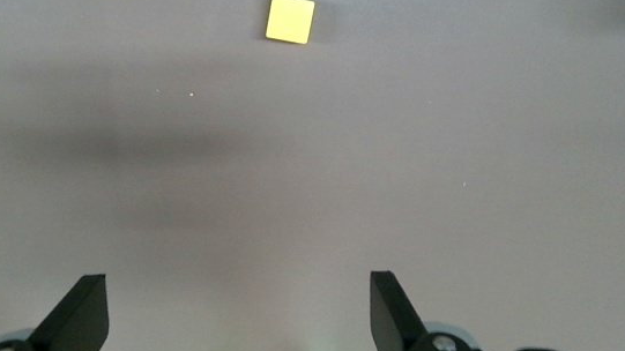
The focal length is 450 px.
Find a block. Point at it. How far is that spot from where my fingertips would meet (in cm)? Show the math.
Where the fingertips would meet: at (239, 281), depth ≈ 16.4 cm
Block: at (290, 17), depth ≈ 52.5 cm
Forward = object depth - fingertip depth = 52.5 - 16.4 = 36.1 cm
Right of the fingertips ≈ 3.6 cm
Down from the fingertips ≈ -17.8 cm
Total distance = √(forward² + right² + down²) = √(36.1² + 3.6² + (-17.8)²) = 40.4 cm
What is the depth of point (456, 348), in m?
0.102
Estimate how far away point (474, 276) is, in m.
0.648
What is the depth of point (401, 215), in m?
0.626
